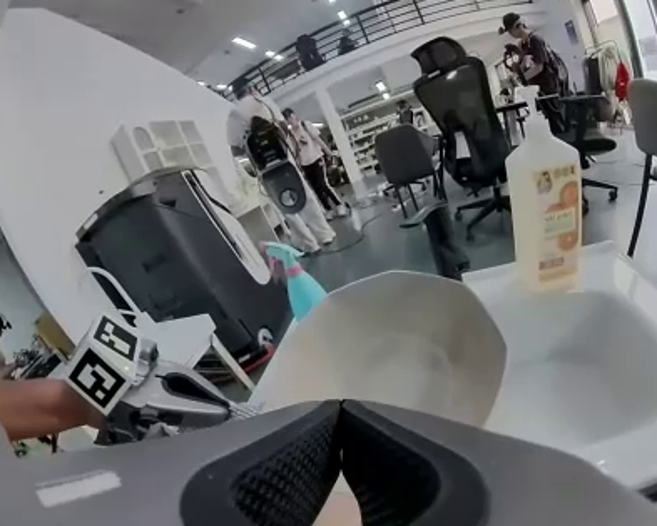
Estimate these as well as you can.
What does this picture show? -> A wide-angle view from a gripper shows a pale pan-like object with a dark handle near a white sink, with bottles, chairs, a large dark bin and people in a big indoor space.
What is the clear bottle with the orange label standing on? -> It is standing on the edge of the white sink.
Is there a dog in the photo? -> No, none is visible.
Does the point at (x=527, y=224) appear closer to the camera than the point at (x=385, y=343) in this picture? -> Yes
Please tell me the depth of the soap bottle at (x=547, y=216) as seen from the camera. I need it in meters. Number only. -> 0.287
